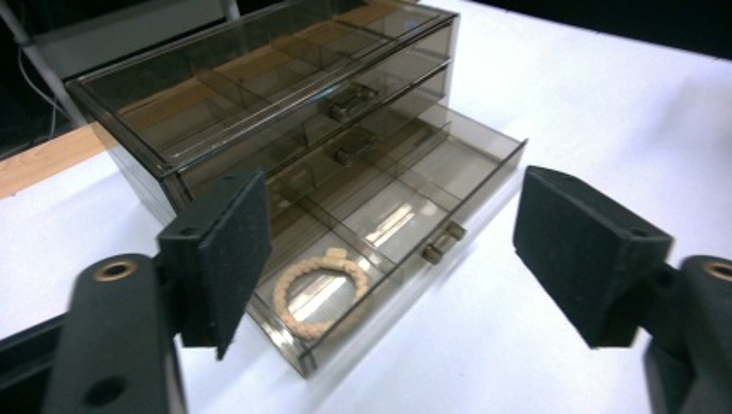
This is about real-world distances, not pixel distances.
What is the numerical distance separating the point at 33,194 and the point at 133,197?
0.090m

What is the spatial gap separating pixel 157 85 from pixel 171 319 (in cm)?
24.3

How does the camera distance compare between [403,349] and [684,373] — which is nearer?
[684,373]

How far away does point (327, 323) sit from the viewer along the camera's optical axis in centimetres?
22.1

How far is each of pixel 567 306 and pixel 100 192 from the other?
0.353 metres

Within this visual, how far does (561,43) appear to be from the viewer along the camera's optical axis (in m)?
0.459

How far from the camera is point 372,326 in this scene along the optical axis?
0.736ft

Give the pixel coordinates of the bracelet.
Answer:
(321, 290)

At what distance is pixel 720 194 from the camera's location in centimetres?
28.3

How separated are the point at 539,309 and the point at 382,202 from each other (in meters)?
0.130

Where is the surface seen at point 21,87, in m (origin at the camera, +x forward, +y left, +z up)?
(1.398, 1.294, 0.452)

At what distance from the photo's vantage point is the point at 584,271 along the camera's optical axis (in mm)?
80

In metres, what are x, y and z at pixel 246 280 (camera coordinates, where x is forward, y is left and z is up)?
(0.092, 0.030, -0.018)

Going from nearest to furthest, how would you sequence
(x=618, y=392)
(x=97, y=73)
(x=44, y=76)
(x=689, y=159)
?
(x=618, y=392) < (x=97, y=73) < (x=689, y=159) < (x=44, y=76)

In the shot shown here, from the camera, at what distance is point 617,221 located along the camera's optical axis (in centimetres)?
7.4

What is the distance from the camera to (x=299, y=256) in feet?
0.847

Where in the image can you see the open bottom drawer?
(465,185)

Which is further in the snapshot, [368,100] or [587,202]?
[368,100]

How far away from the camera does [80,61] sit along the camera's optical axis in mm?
1431
